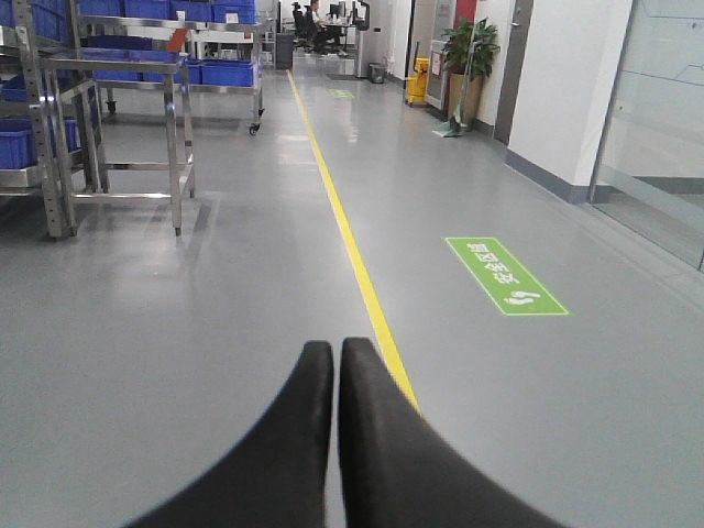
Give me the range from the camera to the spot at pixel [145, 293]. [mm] 2034 mm.
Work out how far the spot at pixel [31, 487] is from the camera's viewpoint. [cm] 121.0 cm.
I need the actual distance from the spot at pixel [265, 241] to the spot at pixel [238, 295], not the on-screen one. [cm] 52.8 cm.
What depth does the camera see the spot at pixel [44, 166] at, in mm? 2268 mm.
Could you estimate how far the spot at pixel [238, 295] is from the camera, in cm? 205.3 cm.
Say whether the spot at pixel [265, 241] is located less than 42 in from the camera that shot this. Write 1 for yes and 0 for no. 0
